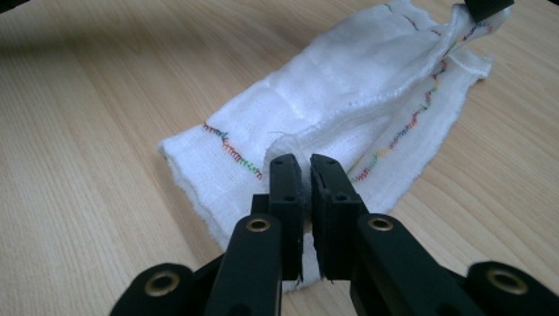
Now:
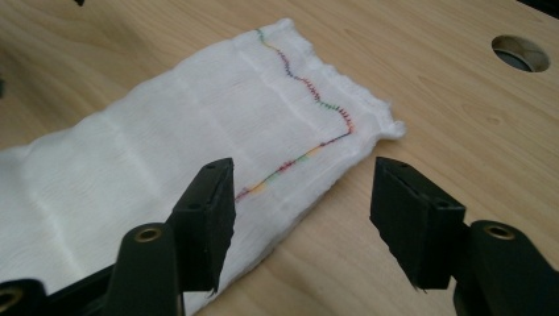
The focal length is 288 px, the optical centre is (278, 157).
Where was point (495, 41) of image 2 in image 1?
out of view
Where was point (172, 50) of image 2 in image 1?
[313, 20]
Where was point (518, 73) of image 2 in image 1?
out of view
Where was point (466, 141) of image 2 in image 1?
[550, 113]
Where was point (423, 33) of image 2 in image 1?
[509, 34]
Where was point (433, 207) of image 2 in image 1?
on the gripper
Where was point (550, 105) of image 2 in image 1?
out of view
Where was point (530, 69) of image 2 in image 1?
out of view
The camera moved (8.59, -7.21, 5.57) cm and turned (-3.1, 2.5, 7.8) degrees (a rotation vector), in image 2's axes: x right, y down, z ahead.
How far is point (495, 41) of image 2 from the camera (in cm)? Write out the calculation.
Same point in image 1: out of view, so can't triangulate
Estimated depth ≈ 26.8 cm
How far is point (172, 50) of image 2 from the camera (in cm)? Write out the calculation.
Same point in image 1: (313, 20)
Lens distortion: small
Without the rotation = (313, 20) rotated by (3.1, -2.5, -7.8) degrees = (281, -2)
Disparity in x = 281 - 172 = 109 px
Pixels from centre = 281 - 278 = 3 px
Depth = (focal length × move right - pixels from centre × move ahead) / disparity = (288 × 8.59 - 3 × 5.57) / 109 = (2473.92 - 16.71) / 109 = 2457.21 / 109 = 22.5 cm
